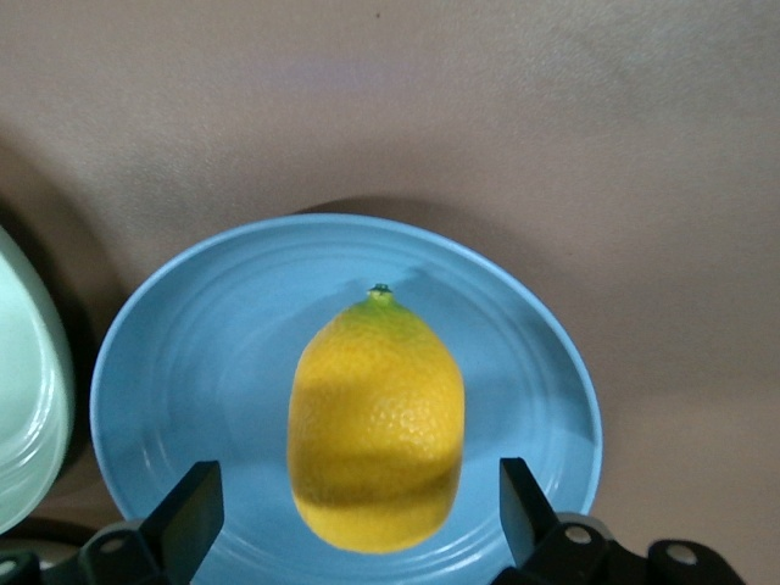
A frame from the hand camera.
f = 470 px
> For my depth test, please say which of the blue plate near (171, 365) and the lemon near (374, 421) is the farther object.
As for the blue plate near (171, 365) and the lemon near (374, 421), the farther away is the blue plate.
> How long is the lemon near (374, 421) at its longest point?
Judging from the image, the lemon near (374, 421) is about 88 mm long.
> Check whether the width of the lemon near (374, 421) is under 100 mm.
Yes.
